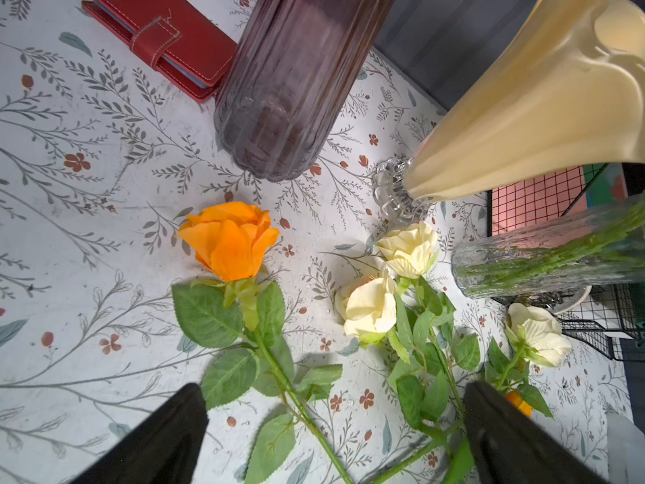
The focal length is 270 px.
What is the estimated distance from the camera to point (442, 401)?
0.929 feet

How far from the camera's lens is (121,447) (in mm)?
68

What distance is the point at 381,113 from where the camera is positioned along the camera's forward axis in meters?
0.38

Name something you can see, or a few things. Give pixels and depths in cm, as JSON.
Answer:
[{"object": "red wallet", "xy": [180, 37], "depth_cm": 24.3}]

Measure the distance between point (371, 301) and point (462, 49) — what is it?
1.342ft

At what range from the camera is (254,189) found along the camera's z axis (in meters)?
0.27

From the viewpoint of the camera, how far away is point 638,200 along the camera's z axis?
0.737 feet

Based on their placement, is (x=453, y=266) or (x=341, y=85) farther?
(x=453, y=266)

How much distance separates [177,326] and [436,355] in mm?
277

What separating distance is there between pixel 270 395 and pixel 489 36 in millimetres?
518

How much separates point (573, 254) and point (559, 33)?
0.20 meters

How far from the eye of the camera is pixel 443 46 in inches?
16.32

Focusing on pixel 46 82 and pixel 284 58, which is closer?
pixel 284 58

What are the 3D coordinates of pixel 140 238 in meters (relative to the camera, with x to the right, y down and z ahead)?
(-0.139, -0.002, 0.214)

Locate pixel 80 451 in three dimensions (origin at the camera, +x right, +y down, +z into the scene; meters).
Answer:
(-0.149, 0.121, 0.173)

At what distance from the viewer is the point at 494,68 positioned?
21.0 centimetres

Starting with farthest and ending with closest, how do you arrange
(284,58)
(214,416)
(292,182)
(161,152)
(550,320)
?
1. (550,320)
2. (292,182)
3. (161,152)
4. (214,416)
5. (284,58)

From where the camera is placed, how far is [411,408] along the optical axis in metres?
0.25
